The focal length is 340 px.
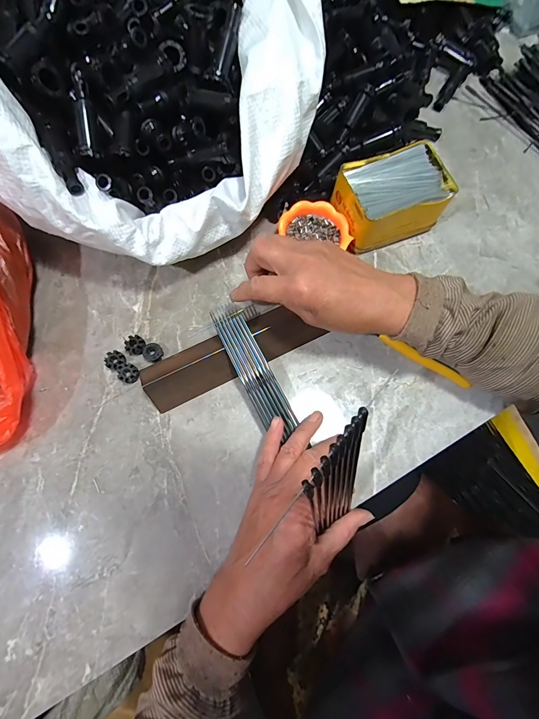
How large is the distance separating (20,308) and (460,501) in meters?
1.118

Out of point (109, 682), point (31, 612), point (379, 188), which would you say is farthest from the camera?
point (109, 682)

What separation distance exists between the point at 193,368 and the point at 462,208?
382mm

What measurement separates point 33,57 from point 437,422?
481 mm

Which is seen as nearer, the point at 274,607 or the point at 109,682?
the point at 274,607

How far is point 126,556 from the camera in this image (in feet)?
1.006

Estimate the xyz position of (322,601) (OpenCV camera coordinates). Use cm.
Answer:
(7.1, 32.1, 45.5)

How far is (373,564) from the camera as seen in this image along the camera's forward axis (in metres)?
0.488

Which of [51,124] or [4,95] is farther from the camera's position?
[51,124]

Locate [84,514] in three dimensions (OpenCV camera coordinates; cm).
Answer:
(-16.9, 14.1, 31.2)

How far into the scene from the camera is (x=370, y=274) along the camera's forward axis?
29.2 centimetres

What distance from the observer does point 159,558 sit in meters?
0.307

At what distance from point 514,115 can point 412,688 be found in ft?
2.151

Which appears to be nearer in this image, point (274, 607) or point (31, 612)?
point (274, 607)

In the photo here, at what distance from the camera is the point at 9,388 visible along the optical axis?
0.945 feet

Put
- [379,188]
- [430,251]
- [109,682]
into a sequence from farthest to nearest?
[109,682] → [430,251] → [379,188]

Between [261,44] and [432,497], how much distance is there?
1.846 ft

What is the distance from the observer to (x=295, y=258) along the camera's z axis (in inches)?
10.96

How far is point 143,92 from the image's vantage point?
0.969 feet

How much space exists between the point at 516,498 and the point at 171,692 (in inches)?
45.08

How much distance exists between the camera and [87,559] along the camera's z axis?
30.3 centimetres

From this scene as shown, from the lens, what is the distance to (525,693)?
0.558 ft

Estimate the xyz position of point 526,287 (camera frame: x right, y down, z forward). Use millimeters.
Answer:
(304, -85, 403)
